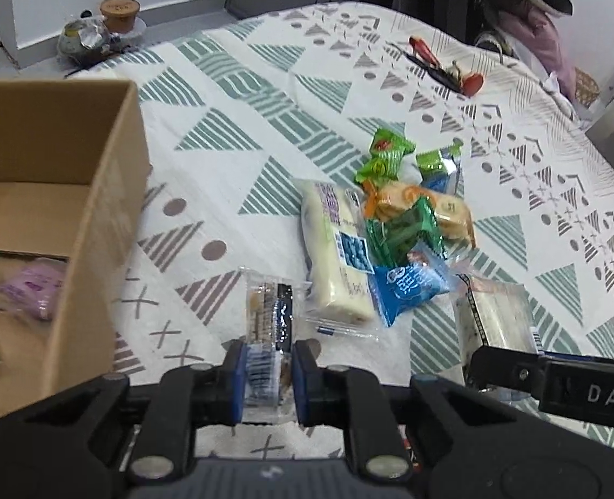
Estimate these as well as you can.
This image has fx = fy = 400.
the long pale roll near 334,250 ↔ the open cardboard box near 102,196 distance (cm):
14.7
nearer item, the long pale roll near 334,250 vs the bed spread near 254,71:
long pale roll
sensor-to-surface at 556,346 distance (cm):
30.2
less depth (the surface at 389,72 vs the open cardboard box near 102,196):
open cardboard box near 102,196
